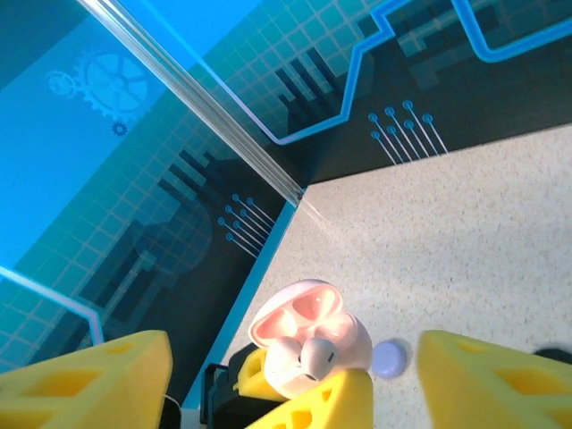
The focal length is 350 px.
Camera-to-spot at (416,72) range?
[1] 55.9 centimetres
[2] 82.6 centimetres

[1]

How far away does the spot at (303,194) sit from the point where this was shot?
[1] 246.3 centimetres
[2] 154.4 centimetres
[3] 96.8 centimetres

[3]

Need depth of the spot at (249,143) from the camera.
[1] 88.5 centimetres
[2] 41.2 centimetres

[1]

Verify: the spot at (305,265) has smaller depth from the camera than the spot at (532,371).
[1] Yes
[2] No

[2]

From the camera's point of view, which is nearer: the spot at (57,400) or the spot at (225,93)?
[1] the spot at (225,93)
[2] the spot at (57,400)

[2]

